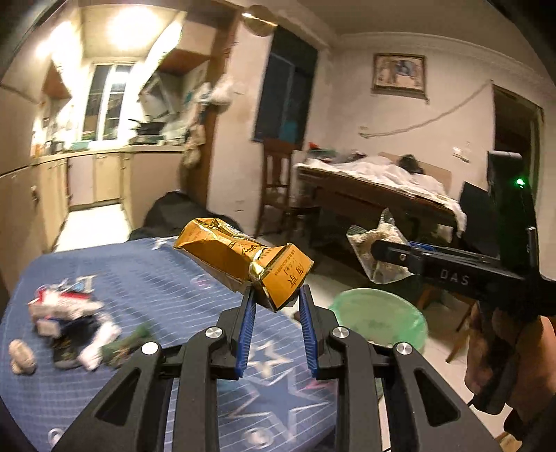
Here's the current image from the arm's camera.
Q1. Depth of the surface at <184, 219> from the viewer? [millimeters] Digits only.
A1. 1276

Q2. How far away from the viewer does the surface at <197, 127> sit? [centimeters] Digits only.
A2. 136.1

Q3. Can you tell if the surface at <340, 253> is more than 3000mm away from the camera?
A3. no

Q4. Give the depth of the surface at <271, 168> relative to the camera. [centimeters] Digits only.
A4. 186.3

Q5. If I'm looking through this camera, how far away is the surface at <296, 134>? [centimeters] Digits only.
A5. 212.0

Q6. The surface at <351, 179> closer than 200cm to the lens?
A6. yes

